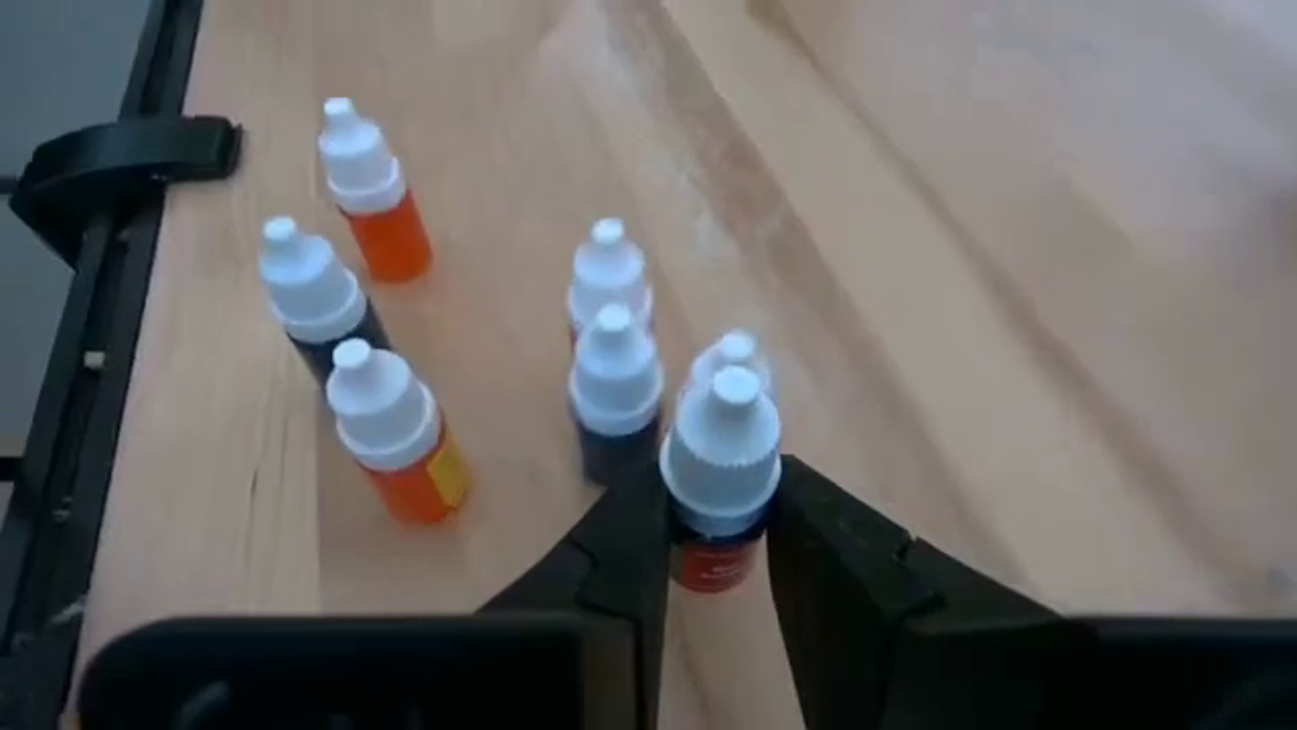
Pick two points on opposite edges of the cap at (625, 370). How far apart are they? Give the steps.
Actual size ≈ 1.6 cm
Edge pixels: (572, 370), (661, 370)
Size in pixels = 661 - 572 = 89 px
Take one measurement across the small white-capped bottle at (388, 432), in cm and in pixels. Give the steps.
Actual size ≈ 1.7 cm
Edge pixels: (351, 451), (438, 408)
Size in pixels = √((438 - 351)² + (451 - 408)²) = 97 px
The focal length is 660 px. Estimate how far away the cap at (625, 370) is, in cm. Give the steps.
Distance from the camera = focal length · actual size / size in pixels = 660 · 1.6 / 89 = 11.9 cm
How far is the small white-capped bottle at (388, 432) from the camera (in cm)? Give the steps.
Distance from the camera = focal length · actual size / size in pixels = 660 · 1.7 / 97 = 11.6 cm
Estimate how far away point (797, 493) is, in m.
0.090
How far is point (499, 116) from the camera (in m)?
0.229
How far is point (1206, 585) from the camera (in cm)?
13.7
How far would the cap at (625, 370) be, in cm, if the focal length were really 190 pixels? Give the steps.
Distance from the camera = focal length · actual size / size in pixels = 190 · 1.6 / 89 = 3.4 cm
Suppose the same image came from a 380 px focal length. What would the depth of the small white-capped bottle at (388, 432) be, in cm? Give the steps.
Distance from the camera = focal length · actual size / size in pixels = 380 · 1.7 / 97 = 6.7 cm
